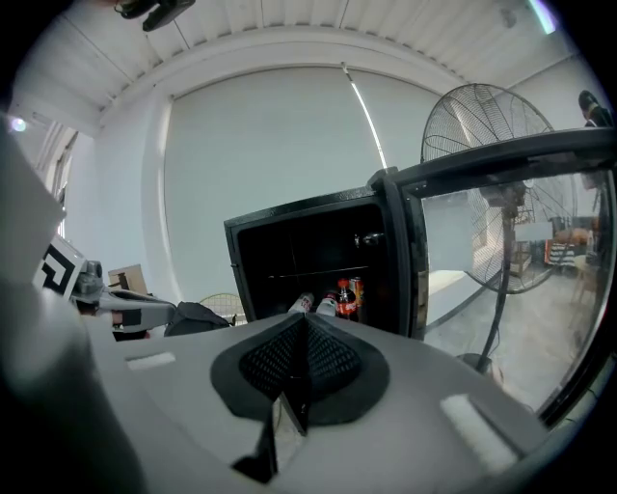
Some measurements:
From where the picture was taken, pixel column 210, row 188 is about 92.2 cm away.
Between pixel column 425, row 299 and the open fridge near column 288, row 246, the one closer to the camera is pixel column 425, row 299.
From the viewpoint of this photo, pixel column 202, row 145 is 89.3 cm away.
